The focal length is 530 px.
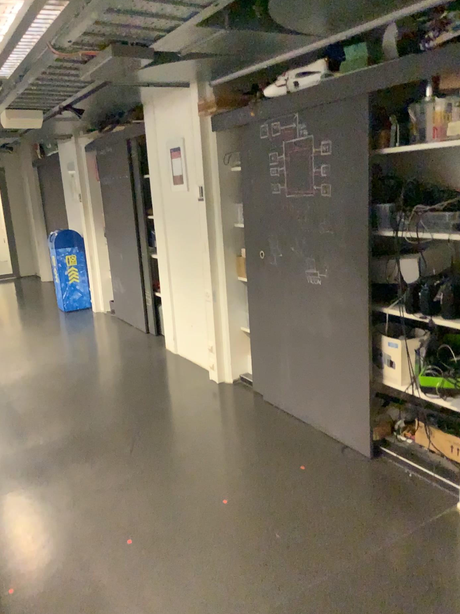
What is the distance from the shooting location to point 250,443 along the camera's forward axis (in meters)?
3.16

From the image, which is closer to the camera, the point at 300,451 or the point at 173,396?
the point at 300,451

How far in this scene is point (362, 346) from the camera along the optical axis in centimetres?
284

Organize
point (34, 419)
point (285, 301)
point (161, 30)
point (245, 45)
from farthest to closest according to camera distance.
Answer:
point (34, 419)
point (285, 301)
point (245, 45)
point (161, 30)

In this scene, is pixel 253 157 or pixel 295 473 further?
pixel 253 157

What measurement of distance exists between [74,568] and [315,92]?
252cm

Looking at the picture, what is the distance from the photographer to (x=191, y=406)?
3760mm

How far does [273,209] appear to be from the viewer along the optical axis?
3.29m

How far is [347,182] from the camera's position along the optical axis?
269 cm

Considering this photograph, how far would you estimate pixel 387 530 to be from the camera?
229cm

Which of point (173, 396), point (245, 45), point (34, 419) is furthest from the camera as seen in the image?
point (173, 396)

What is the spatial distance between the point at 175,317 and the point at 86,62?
2.73 meters

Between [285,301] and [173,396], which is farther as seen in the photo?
[173,396]

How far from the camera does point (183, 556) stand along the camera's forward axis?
87.8 inches

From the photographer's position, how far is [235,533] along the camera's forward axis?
2.35 metres

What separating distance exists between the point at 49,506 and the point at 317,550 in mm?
1344

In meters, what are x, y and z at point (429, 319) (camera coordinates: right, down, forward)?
(0.97, 0.06, 2.58)

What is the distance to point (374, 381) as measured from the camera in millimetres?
3075

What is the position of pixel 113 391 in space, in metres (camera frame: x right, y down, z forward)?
(-0.91, 0.66, 4.14)

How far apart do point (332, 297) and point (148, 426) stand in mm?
1488

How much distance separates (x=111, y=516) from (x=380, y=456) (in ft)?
4.76

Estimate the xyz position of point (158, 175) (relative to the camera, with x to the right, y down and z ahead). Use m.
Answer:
(-0.63, -1.16, 4.64)

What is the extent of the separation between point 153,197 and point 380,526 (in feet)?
11.4
